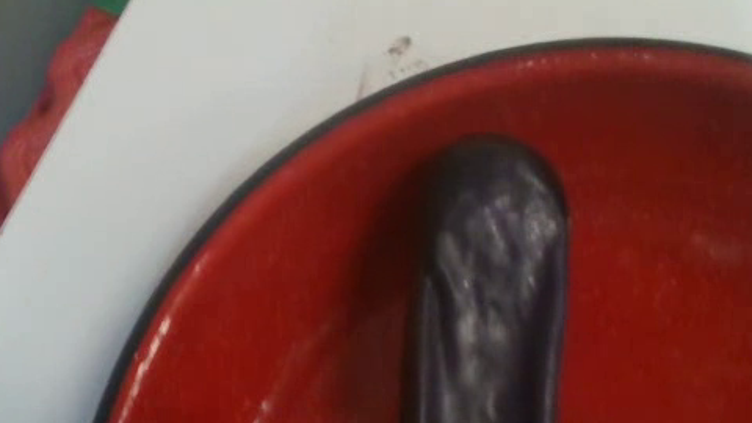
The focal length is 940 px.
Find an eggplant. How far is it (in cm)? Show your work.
Position in the image: (488, 340)
Opposite edges: (406, 377), (553, 386)
Apparent span = √((553 - 406)² + (386 - 377)²) = 147 px
Actual span ≈ 3.2 cm
Distance from the camera = focal length × actual span / apparent span = 940 × 3.2 / 147 = 20.5 cm
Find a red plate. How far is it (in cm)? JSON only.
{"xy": [260, 356], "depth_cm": 23.6}
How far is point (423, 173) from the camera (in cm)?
22.8
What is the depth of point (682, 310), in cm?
23.8
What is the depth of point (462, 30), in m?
0.259
